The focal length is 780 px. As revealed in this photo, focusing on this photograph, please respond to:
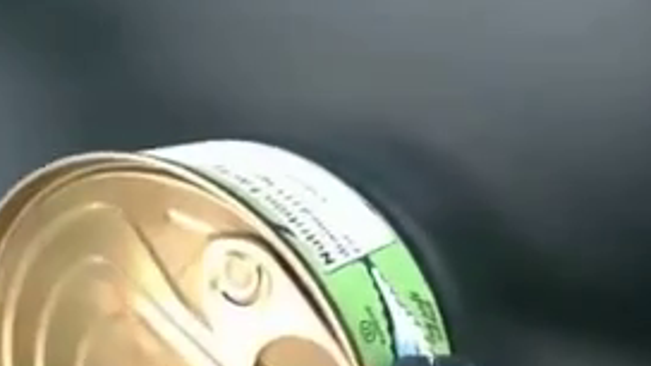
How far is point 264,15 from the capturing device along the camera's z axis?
140 millimetres

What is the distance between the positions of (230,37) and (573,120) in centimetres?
6.3

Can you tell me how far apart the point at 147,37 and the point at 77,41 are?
0.73 inches

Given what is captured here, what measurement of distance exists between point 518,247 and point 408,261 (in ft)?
0.063

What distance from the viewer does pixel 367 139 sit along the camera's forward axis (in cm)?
13.3

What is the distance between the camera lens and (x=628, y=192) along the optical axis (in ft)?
0.371

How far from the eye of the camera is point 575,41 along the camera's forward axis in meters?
0.114

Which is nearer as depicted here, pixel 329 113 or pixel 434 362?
pixel 434 362

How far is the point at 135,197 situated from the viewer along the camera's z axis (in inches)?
4.74

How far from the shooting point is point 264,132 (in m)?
0.144

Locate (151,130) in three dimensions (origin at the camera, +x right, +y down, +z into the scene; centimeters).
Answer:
(-3.4, -1.0, 15.7)

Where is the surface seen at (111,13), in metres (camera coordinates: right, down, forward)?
(-0.042, -0.033, 0.158)

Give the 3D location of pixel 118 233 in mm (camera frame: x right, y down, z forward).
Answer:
(-32, 8, 124)

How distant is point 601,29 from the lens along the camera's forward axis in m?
0.112

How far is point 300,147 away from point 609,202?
54 mm

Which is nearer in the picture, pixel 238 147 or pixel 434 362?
pixel 434 362

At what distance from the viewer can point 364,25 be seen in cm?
13.1

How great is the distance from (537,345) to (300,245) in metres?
0.045

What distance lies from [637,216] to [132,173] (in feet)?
0.246

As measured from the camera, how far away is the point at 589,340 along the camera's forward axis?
11.9 cm
